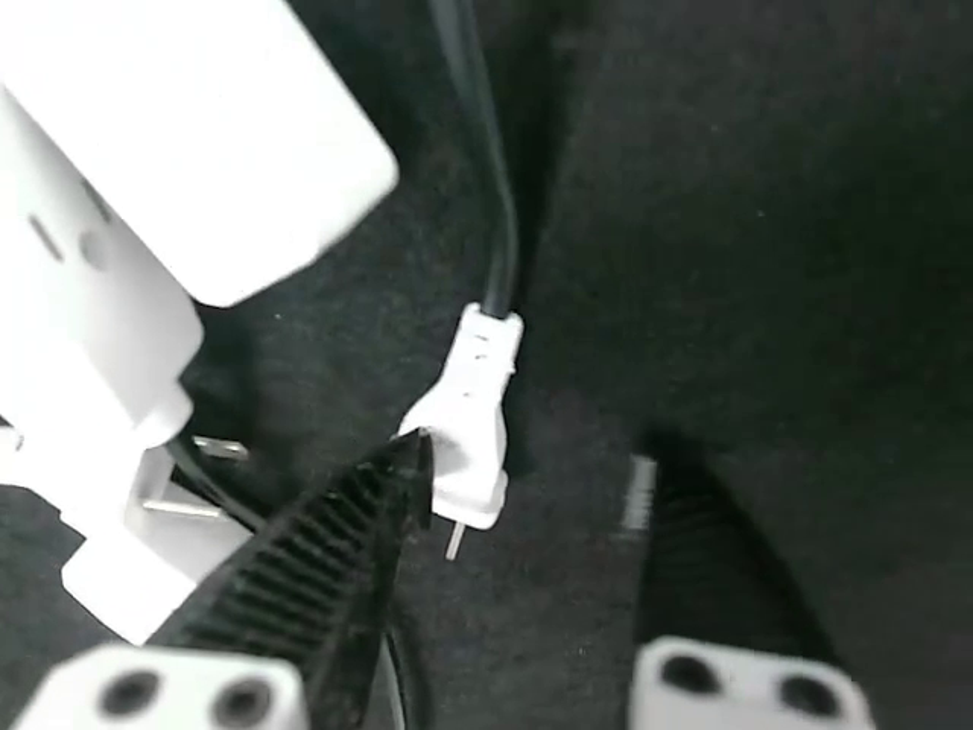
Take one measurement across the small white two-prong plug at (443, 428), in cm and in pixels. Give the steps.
Physical size ≈ 1.8 cm
Edge pixels: (402, 425), (505, 435)
Size in pixels = √((505 − 402)² + (435 − 425)²) = 103 px
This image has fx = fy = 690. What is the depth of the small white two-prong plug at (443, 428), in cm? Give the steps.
Distance from the camera = focal length × physical size / size in pixels = 690 × 1.8 / 103 = 12.1 cm
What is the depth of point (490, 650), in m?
0.166
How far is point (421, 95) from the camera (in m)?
0.088
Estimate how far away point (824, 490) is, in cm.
12.4
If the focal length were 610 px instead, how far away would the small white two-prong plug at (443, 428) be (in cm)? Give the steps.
Distance from the camera = focal length × physical size / size in pixels = 610 × 1.8 / 103 = 10.7 cm
